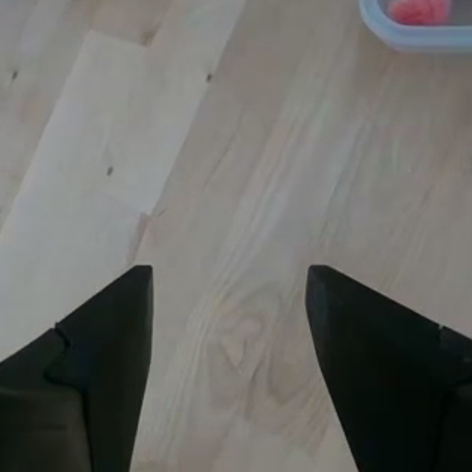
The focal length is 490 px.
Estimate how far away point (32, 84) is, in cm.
32.9
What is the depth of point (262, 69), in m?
0.29
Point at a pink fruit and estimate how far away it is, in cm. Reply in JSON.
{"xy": [420, 6], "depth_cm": 24.5}
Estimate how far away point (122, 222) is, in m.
0.30
